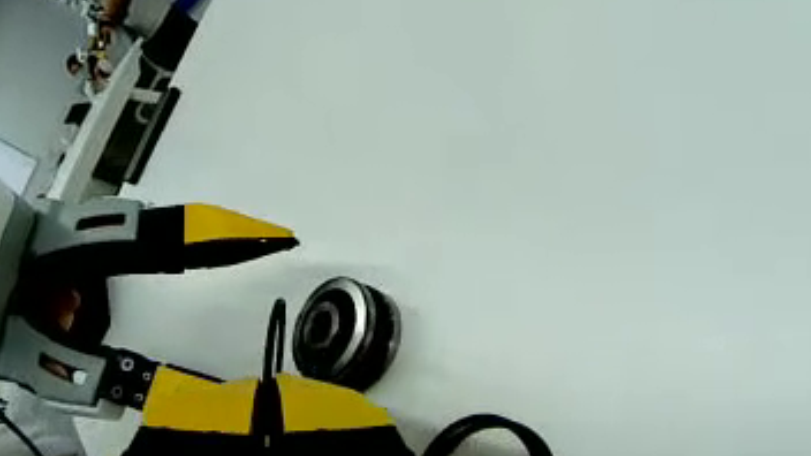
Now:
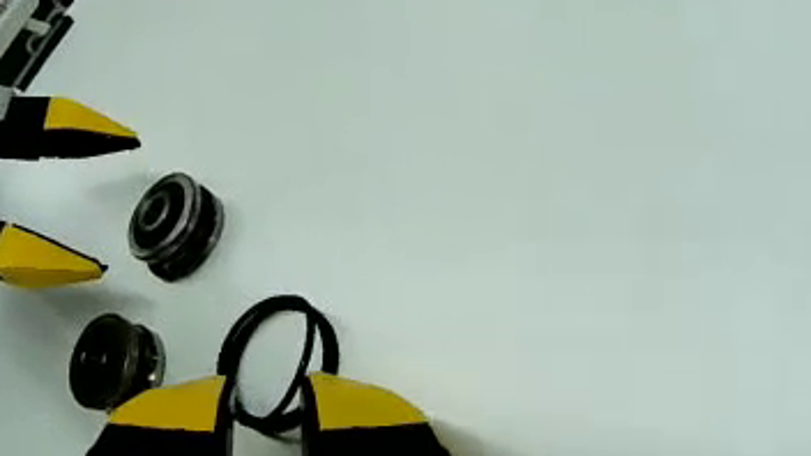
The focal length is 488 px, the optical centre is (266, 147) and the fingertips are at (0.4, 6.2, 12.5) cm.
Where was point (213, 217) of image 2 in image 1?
[389, 320]
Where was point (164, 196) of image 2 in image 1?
[330, 308]
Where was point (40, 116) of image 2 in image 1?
[177, 228]
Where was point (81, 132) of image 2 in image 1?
[229, 240]
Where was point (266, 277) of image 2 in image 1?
[459, 380]
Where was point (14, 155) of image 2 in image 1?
[154, 270]
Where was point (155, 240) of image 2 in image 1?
[329, 360]
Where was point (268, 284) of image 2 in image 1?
[465, 394]
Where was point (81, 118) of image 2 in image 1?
[226, 225]
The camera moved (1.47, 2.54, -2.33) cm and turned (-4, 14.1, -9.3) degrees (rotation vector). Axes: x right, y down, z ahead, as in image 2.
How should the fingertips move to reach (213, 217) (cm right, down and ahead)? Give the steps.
Match in image 1: (389, 320)
Lens distortion: too large to triangulate
Depth by eye ≈ 19.6 cm
Right of the camera = (x − centre x) × depth ÷ focal length = (213 − 266) × 19.6 ÷ 488 = -2.1 cm
Down from the camera = (y − centre y) × depth ÷ focal length = (217 − 147) × 19.6 ÷ 488 = 2.8 cm
From the fingertips = (right, down, depth) − fingertips = (-2.1, 2.8, 19.6) − (0.4, 6.2, 12.5) = (-2.5, -3.4, 7.1) cm
Between the fingers? no
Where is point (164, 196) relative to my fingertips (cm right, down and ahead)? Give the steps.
Match in image 1: (330, 308)
Lens distortion: small
With the camera's turn undone = (330, 308) rotated by (4, -14.1, 9.3) degrees = (186, 270)
Shift in y = 270 − 196 = 74 px
Pixels from centre = 270 − 147 = 123 px
Depth = (focal length × move down − pixels from centre × move ahead) ÷ shift = (488 × 2.54 − 123 × (-2.33)) ÷ 74 = (1239.52 − (-286.59)) ÷ 74 = 1526.11 ÷ 74 = 20.6 cm
Right of the camera = (x − centre x) × depth ÷ focal length = (164 − 266) × 20.6 ÷ 488 = -4.3 cm
Down from the camera = (y − centre y) × depth ÷ focal length = (196 − 147) × 20.6 ÷ 488 = 2.1 cm
From the fingertips = (right, down, depth) − fingertips = (-4.3, 2.1, 20.6) − (0.4, 6.2, 12.5) = (-4.7, -4.1, 8.1) cm
Between the fingers? no
